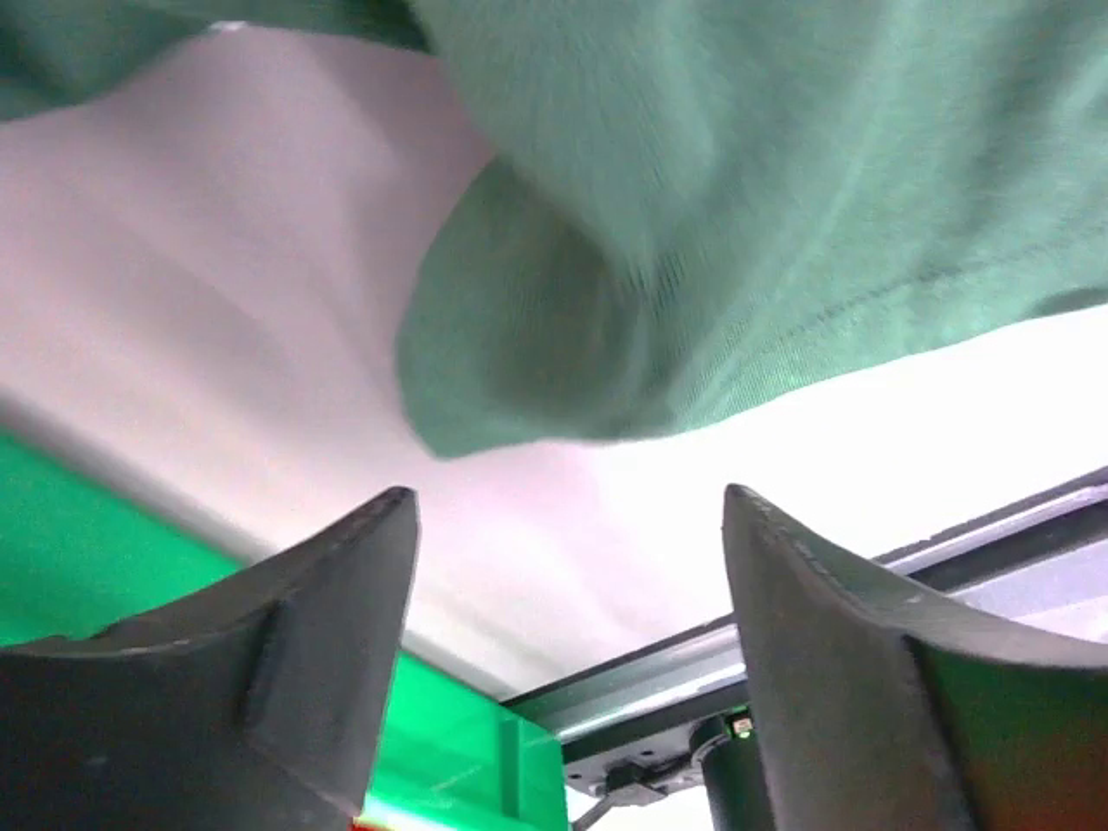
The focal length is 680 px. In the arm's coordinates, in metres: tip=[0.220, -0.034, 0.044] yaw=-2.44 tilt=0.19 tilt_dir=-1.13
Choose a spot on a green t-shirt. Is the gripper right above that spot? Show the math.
Green t-shirt: pixel (591, 307)
Spot straight below the gripper: (562, 415)
Error right in the picture ≈ 0.006 m
Error up in the picture ≈ 0.032 m
Picture right, in the arm's axes = (cos(yaw), sin(yaw)) = (cos(-2.44), sin(-2.44)) = (-0.764, -0.645)
Picture up, in the arm's axes = (-sin(yaw), cos(yaw)) = (0.645, -0.764)
Move = error right * picture right + error up * picture up = 0.006 * (-0.764, -0.645) + 0.032 * (0.645, -0.764) = (0.016, -0.028) m
Goal = tip + move = (0.220, -0.034) + (0.016, -0.028) = (0.236, -0.062) m
Distance to move = sqrt(0.016^2 + (-0.028)^2) = 0.032 m
Lined up (within 0.02 m)? 0.032 >= 0.02, so no
